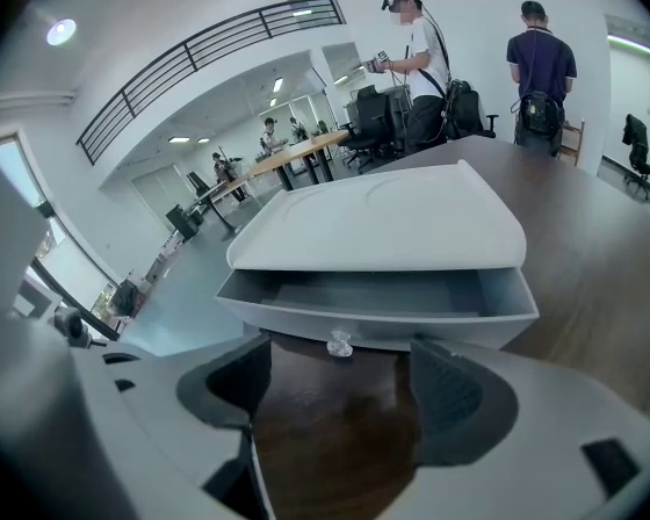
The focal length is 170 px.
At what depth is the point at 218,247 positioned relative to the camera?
2588 millimetres

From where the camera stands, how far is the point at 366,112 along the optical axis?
2078 millimetres

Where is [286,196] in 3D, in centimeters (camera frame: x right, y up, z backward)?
(-5.8, 9.3, -24.8)

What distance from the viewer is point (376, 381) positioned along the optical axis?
11.8cm

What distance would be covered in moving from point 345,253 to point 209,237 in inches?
152.28

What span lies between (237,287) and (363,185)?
0.17 m

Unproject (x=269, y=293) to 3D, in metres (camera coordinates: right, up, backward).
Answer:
(-0.070, -0.042, -0.217)

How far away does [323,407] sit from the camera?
4.62 inches

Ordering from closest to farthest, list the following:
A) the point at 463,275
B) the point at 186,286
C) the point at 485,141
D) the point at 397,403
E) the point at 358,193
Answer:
the point at 397,403 → the point at 463,275 → the point at 358,193 → the point at 485,141 → the point at 186,286

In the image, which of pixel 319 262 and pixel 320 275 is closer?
pixel 319 262

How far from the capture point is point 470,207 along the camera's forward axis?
109mm

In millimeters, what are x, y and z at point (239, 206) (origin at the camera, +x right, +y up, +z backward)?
(-2039, 1266, -3881)

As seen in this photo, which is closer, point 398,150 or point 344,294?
point 344,294

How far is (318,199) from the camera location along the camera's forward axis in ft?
0.69

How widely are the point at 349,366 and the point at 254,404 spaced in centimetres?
8.9

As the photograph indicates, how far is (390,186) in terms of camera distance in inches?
6.70

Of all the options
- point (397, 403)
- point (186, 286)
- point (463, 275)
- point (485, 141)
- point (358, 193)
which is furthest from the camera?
point (186, 286)

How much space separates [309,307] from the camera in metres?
0.18

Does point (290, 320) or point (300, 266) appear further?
point (300, 266)

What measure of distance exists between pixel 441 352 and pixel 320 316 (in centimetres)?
6.6

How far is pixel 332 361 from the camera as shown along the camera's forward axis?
0.464 ft

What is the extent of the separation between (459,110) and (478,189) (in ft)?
8.80

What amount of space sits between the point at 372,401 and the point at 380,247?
116 mm
